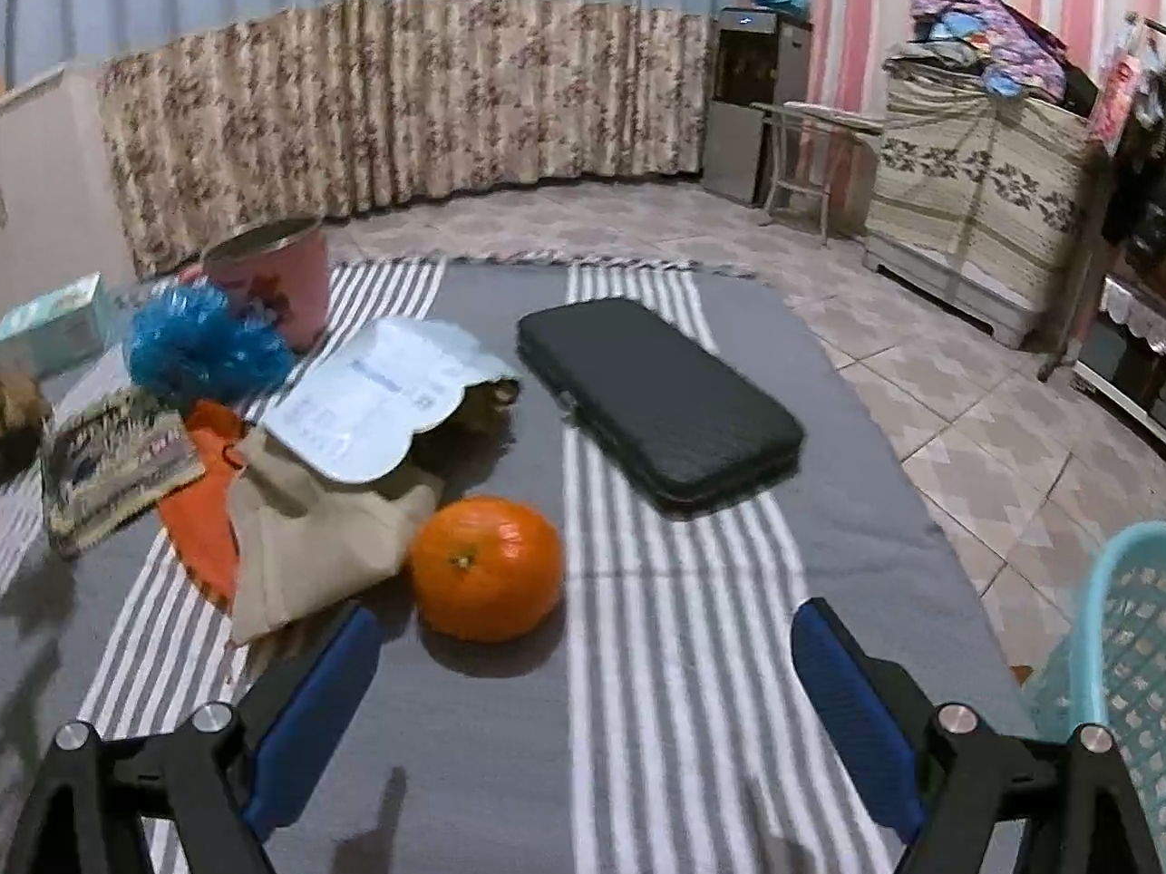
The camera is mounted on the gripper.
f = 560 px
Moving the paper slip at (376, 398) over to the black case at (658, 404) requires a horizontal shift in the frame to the right.
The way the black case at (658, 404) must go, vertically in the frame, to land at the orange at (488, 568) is down.
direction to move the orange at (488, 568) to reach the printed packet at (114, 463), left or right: left
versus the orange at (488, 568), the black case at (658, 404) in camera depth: farther
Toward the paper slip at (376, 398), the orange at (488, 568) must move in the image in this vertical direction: up.
